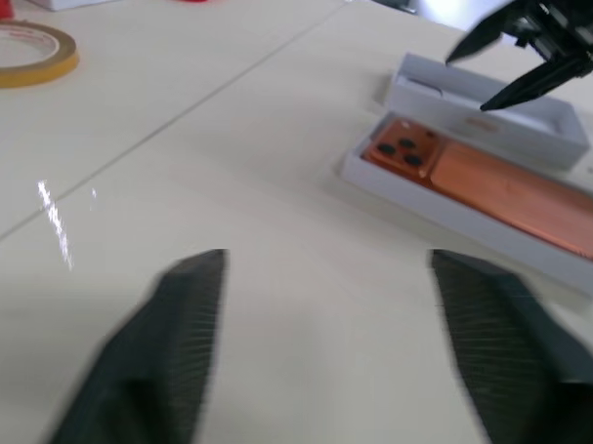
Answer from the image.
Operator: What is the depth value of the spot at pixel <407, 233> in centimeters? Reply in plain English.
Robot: About 23.9 centimeters from the camera.
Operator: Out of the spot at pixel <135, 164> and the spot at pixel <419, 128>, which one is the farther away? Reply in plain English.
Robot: It's the spot at pixel <419, 128>.
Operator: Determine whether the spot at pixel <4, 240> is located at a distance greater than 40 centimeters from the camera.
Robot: No.
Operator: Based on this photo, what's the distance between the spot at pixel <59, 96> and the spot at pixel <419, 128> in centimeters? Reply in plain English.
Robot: About 27.1 centimeters, straight-line.
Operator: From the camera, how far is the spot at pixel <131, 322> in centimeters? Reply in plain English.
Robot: 6.9 centimeters or so.
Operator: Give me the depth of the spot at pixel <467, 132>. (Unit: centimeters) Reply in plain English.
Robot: That's 35.4 centimeters.
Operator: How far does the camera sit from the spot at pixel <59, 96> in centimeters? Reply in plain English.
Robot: The depth is 28.2 centimeters.
